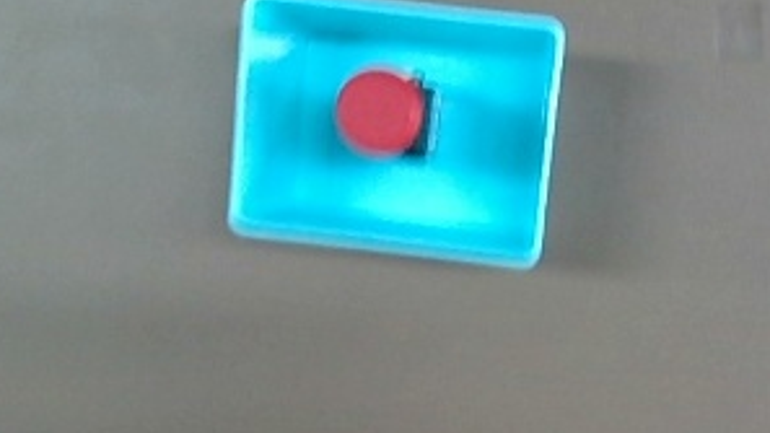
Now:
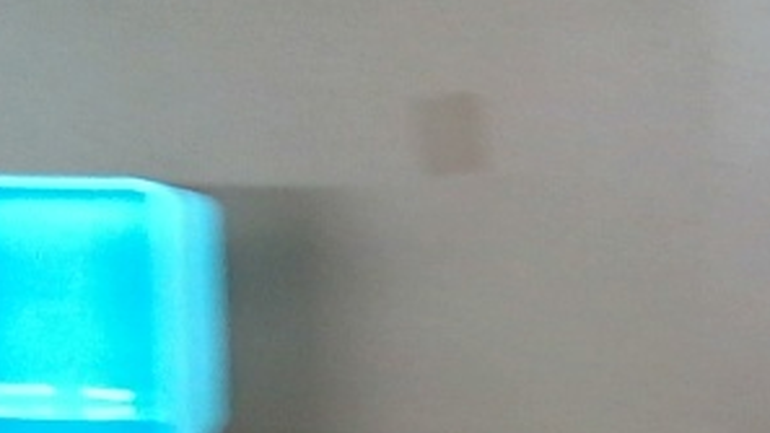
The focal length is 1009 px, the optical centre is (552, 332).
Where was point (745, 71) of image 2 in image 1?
out of view
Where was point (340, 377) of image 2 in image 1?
[634, 207]
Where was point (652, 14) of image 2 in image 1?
out of view
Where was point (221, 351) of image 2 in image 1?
[548, 178]
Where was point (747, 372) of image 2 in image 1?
out of view
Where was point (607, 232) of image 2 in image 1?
out of view
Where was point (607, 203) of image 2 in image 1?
out of view
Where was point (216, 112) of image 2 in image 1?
out of view
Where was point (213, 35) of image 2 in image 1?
out of view
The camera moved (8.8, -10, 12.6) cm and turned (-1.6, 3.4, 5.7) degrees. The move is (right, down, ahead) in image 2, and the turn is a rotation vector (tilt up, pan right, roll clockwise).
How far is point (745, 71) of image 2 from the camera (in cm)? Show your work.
Same point in image 1: out of view, so can't triangulate
Estimated depth ≈ 38.1 cm
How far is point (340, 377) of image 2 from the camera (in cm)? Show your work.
Same point in image 1: (634, 207)
Lens distortion: small
With the camera's turn undone = (634, 207) rotated by (1.6, -3.4, -5.7) degrees = (560, 174)
Shift in x = 560 - 340 = 220 px
Pixels from centre = 560 - 552 = 8 px
Depth = (focal length × move right - pixels from centre × move ahead) / shift = (1009 × 8.8 - 8 × 12.6) / 220 = (8879.2 - 100.8) / 220 = 8778.4 / 220 = 39.9 cm
